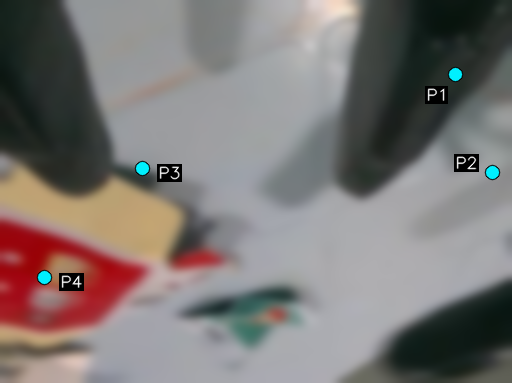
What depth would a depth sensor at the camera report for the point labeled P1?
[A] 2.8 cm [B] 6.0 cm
B
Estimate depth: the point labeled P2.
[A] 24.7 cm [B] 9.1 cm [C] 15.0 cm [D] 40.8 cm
A
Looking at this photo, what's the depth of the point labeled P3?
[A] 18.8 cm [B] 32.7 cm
A
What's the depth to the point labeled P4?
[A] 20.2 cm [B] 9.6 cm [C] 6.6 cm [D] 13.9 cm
A
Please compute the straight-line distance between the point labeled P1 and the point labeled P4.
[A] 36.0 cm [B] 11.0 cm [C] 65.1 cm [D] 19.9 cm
D
